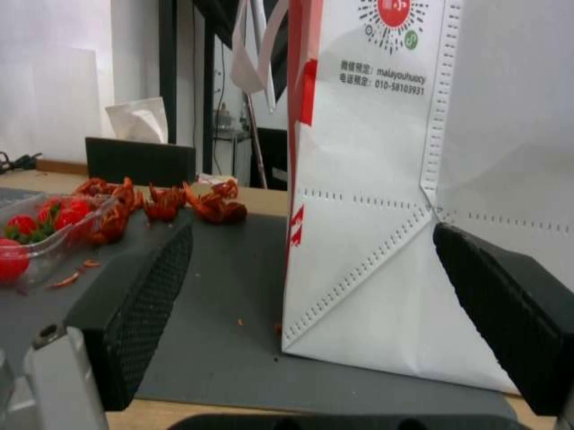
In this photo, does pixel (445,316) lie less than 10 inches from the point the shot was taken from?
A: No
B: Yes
B
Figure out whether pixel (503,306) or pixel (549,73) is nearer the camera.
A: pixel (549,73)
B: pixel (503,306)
B
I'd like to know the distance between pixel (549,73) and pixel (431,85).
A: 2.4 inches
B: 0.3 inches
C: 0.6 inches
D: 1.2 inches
A
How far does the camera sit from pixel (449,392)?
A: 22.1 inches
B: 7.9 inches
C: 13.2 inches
B
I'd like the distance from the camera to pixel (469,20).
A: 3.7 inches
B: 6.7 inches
B
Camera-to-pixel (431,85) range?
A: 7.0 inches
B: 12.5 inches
A
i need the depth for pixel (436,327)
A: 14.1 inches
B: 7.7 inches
B
